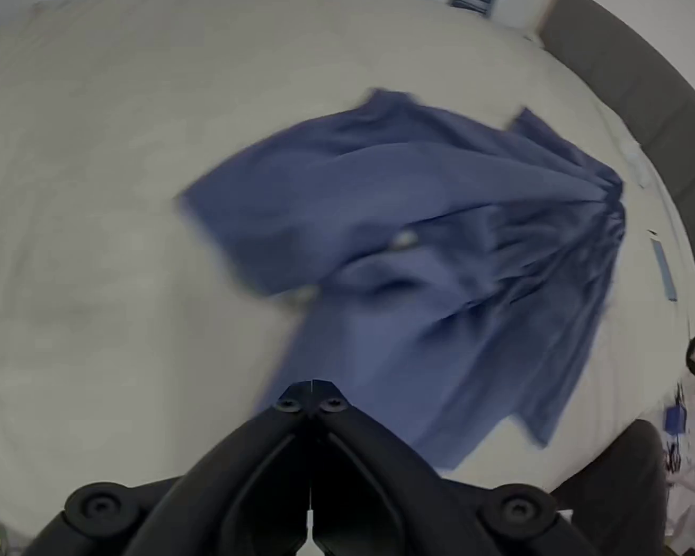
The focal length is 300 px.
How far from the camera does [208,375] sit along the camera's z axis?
165mm

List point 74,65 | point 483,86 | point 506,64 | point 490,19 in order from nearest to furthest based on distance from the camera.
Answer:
point 74,65
point 483,86
point 506,64
point 490,19

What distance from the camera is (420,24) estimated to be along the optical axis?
0.428 m

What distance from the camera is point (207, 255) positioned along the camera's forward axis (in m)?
0.188

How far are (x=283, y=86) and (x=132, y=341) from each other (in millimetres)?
273

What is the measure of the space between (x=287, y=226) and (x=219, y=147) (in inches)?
3.97

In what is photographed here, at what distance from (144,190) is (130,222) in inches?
1.19

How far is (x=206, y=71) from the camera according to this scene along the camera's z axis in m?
0.249

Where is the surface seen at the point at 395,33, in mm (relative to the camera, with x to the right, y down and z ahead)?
(93, -390, 378)

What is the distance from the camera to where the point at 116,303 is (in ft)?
0.524

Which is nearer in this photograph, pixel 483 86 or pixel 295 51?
pixel 295 51

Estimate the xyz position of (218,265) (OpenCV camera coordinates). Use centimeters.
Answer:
(-8.5, -0.7, 18.8)

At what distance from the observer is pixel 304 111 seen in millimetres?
255

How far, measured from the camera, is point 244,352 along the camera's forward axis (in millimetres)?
176

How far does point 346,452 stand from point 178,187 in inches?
8.37

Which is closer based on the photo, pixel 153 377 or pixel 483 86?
pixel 153 377

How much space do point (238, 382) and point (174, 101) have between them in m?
0.262

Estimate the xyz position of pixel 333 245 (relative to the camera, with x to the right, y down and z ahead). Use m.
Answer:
(-0.009, -0.022, 0.197)

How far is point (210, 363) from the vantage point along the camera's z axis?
16.8cm

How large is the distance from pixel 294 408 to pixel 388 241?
5.71 inches

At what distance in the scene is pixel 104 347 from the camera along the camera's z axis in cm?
14.9

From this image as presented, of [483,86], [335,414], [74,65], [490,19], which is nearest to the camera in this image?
[335,414]

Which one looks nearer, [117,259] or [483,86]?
[117,259]
